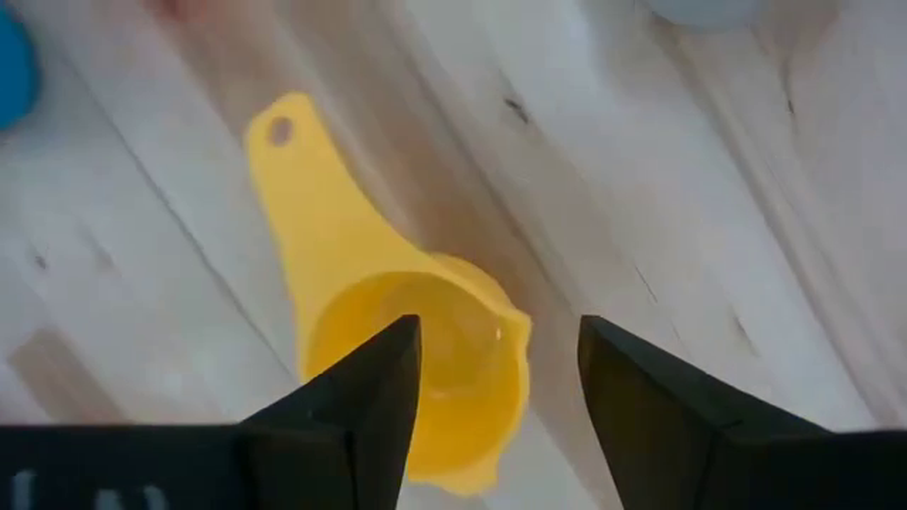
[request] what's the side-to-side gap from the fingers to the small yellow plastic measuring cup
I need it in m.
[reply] left: 0.042m
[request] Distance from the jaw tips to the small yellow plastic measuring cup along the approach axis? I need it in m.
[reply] 0.040m
